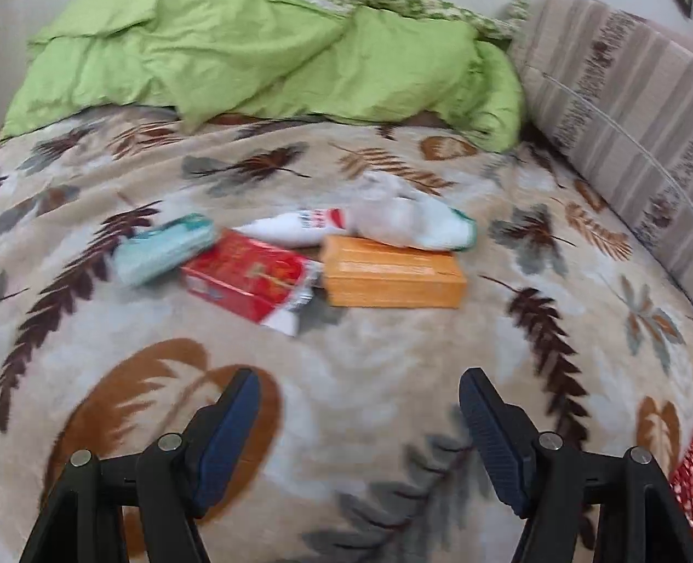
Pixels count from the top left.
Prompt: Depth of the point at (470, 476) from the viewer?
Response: It's about 151 millimeters away.

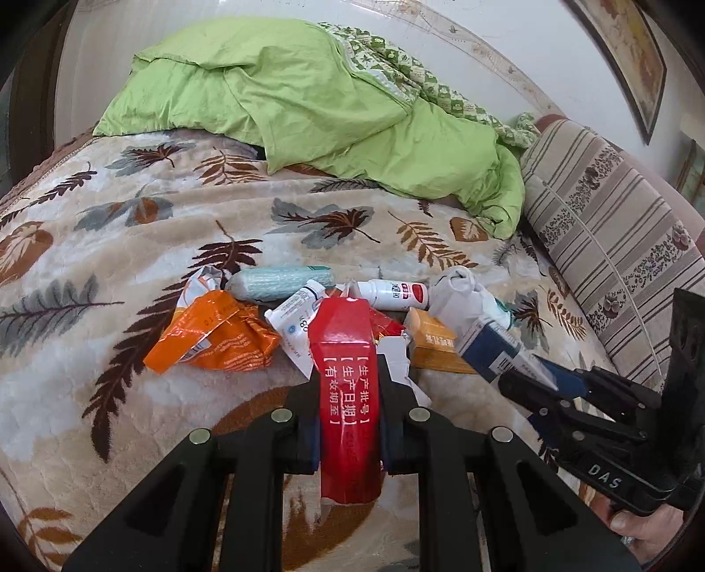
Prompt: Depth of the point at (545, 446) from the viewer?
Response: It's about 190 millimeters away.

